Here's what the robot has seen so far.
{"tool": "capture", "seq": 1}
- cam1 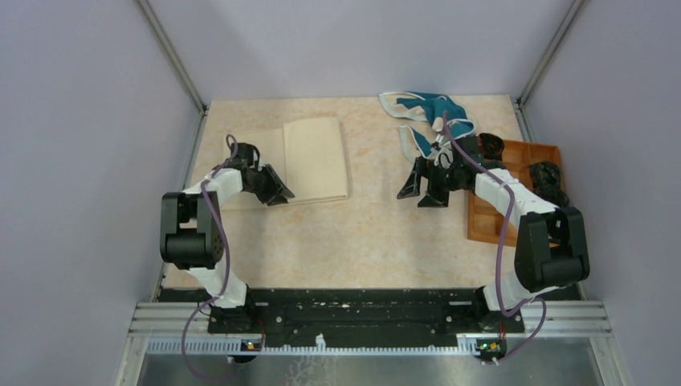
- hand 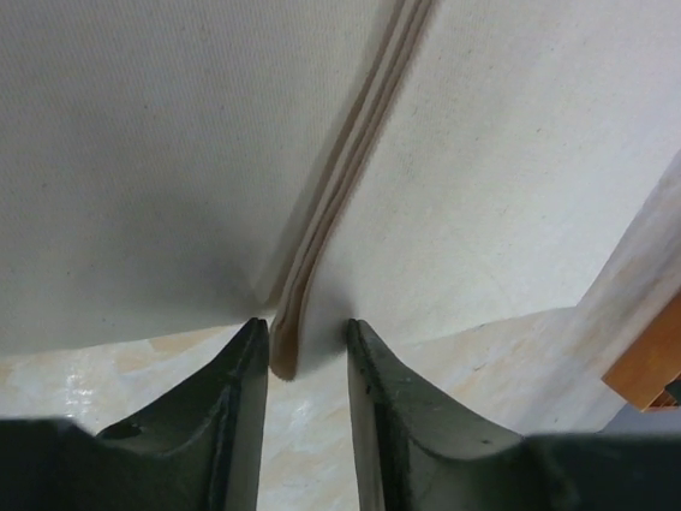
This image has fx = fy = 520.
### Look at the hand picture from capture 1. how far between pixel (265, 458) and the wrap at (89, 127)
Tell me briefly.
That's roughly 183 mm.

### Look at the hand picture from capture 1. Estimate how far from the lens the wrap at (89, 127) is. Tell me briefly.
The depth is 107 mm.

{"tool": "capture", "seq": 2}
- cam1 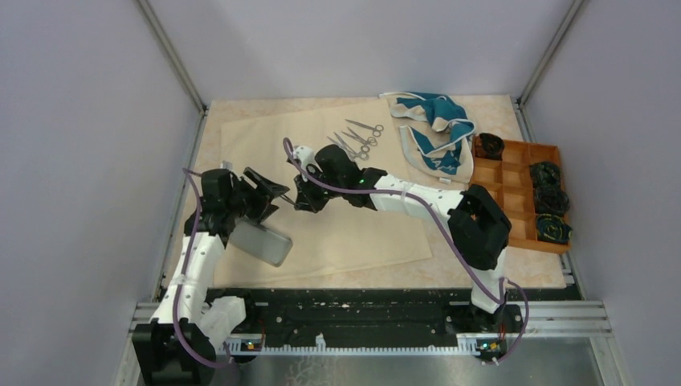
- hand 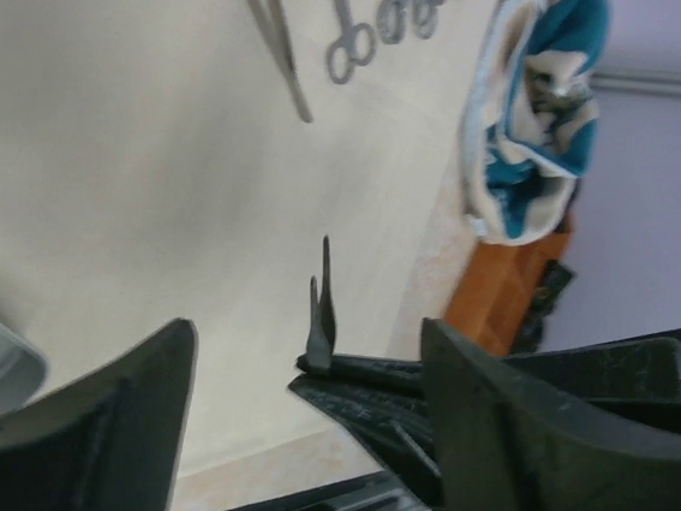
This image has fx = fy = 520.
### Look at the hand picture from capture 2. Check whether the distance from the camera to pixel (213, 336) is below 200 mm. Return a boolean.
False

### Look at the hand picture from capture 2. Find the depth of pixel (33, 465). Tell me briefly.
About 59 mm from the camera.

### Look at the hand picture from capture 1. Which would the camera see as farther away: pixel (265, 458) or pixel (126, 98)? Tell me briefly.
That would be pixel (265, 458).

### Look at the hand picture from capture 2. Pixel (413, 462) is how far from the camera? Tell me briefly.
The camera is 194 mm from pixel (413, 462).

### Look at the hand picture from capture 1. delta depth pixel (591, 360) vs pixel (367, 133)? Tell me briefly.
349 mm farther.

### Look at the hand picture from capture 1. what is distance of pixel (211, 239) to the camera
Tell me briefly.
Roughly 144 mm from the viewpoint.

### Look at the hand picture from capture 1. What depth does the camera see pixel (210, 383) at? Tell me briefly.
Maybe 93 mm.

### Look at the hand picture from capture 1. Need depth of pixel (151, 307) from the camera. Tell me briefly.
It's 145 mm away.

